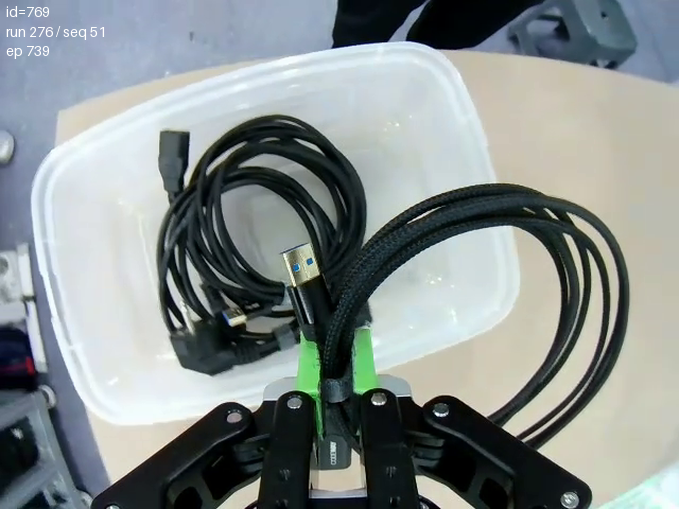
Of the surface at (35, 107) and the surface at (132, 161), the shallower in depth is the surface at (132, 161).
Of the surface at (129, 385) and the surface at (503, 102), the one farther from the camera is the surface at (503, 102).
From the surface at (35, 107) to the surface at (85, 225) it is 1531 millimeters.
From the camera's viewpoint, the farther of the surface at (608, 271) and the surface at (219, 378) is the surface at (608, 271).
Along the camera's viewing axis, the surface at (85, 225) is 281 millimeters out.
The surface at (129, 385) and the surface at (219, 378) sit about 81 millimeters from each other.
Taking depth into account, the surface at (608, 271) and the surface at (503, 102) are 228 millimeters apart.
